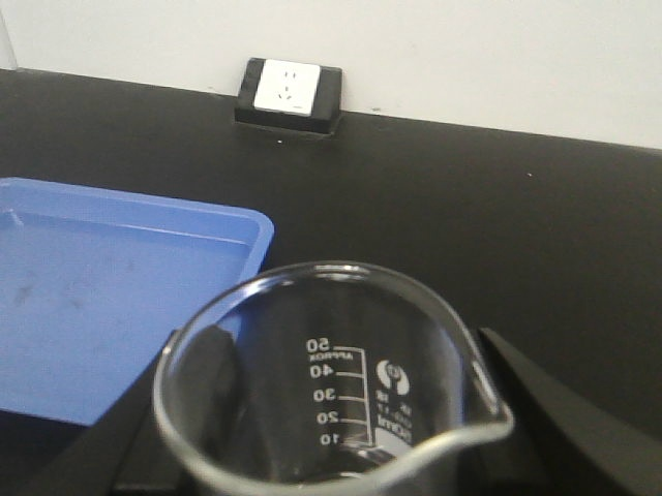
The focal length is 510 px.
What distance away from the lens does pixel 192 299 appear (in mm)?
479

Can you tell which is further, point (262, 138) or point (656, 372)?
point (262, 138)

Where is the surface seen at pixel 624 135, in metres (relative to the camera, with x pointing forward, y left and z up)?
(0.767, -0.437, 0.141)

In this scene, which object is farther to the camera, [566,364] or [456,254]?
[456,254]

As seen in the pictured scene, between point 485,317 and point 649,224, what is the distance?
0.281 meters

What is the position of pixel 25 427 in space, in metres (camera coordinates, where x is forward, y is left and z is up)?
(0.369, 0.221, -0.143)

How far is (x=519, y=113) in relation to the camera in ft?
2.554

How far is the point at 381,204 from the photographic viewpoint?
620 millimetres

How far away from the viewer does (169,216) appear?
54.5cm

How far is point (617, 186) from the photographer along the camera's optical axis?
2.218ft

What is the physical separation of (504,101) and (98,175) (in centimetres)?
58.1

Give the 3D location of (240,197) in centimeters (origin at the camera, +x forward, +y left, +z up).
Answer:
(61.4, 11.0, 3.9)

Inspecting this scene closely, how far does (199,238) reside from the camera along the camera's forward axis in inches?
21.61

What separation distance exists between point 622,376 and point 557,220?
224 mm

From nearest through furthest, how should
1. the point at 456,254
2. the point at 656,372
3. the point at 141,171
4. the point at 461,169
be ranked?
the point at 656,372
the point at 456,254
the point at 141,171
the point at 461,169

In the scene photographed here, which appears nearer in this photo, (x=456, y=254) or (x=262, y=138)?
(x=456, y=254)

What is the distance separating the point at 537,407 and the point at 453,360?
0.92 inches

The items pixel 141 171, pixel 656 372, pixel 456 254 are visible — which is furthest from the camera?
pixel 141 171

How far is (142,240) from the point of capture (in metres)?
0.540

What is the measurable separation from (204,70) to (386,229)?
0.452 m

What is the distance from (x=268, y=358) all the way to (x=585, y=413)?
0.067 metres

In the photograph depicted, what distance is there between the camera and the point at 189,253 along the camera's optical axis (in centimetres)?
52.9

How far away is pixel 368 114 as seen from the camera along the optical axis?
2.687 ft
